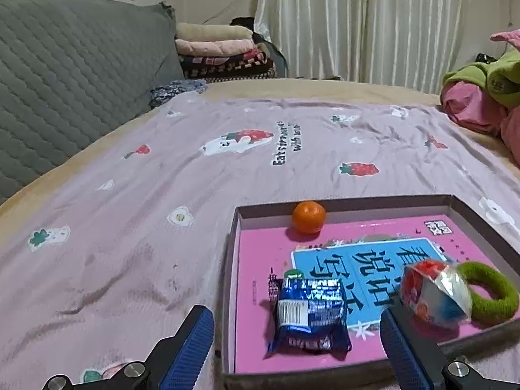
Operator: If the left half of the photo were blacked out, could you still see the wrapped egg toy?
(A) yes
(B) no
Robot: A
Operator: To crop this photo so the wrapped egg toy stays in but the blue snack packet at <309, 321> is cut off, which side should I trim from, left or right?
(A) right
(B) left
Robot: B
